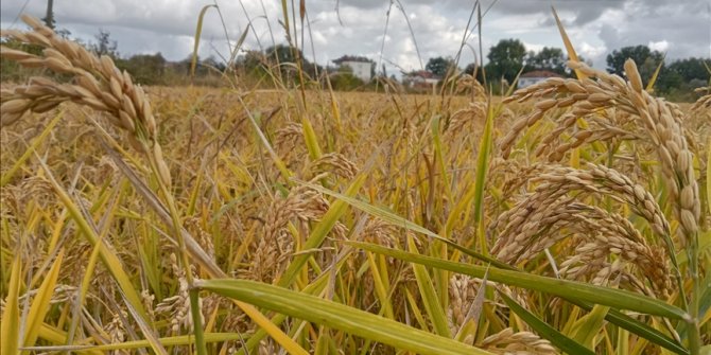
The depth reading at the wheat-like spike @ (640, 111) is 35.1 cm.
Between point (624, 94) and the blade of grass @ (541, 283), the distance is 8.8 cm.
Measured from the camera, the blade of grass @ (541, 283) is 38.1 cm away.
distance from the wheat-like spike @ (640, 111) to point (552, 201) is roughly 6.6 cm
